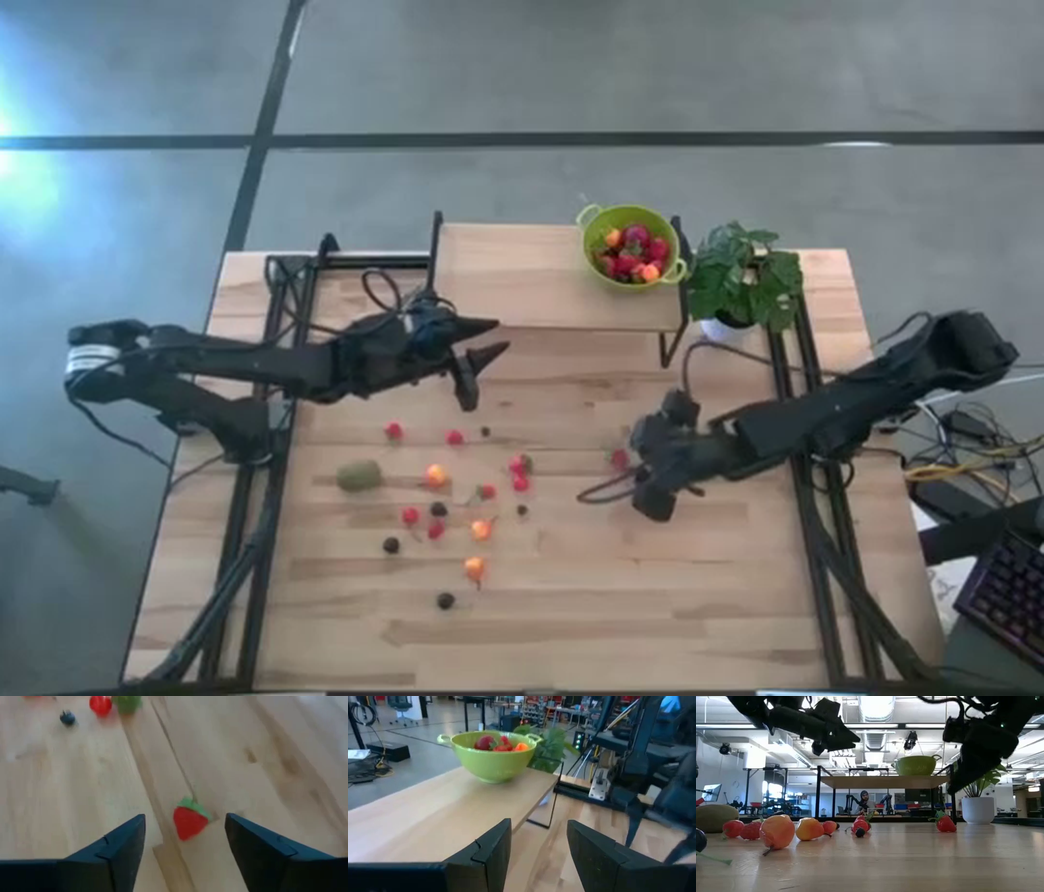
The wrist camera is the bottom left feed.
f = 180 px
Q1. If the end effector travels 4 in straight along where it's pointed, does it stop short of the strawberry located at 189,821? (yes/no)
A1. no

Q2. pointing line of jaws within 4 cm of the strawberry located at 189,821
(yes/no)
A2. yes

